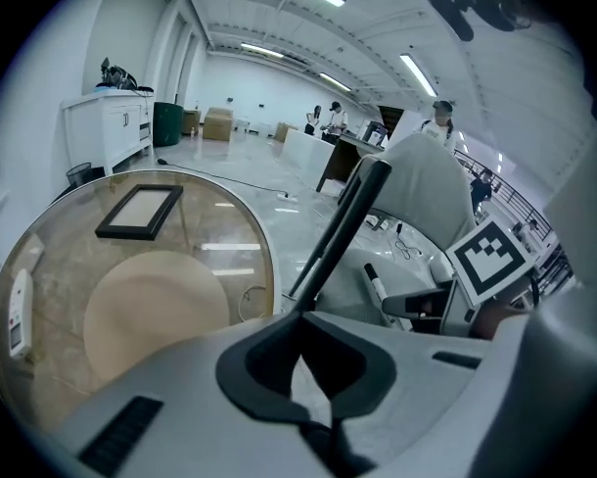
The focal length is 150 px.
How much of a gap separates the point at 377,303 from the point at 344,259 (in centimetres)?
11.2

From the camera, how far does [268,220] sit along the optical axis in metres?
1.073

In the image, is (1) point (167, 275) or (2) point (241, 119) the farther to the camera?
(2) point (241, 119)

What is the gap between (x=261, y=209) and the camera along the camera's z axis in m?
1.158

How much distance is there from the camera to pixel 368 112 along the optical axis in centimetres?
450.0

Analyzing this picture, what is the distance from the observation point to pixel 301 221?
3.976ft

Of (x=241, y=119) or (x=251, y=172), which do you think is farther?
(x=241, y=119)

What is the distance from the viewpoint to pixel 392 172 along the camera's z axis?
12.37 inches

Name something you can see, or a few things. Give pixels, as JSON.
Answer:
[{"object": "round glass table", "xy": [266, 257]}]

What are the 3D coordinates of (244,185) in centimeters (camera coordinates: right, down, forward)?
(-53.2, -52.5, 137.0)

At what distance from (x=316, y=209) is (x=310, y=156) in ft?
4.831

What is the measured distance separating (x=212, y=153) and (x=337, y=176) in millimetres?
1860

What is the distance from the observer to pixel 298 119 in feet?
15.531

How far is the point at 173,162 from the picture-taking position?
1343 mm

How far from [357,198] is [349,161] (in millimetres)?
1785

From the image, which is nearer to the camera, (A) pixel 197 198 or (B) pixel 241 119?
(A) pixel 197 198

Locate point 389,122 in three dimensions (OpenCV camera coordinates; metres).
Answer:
(3.382, -4.391, 4.243)

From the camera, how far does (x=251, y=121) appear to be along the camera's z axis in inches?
175.98
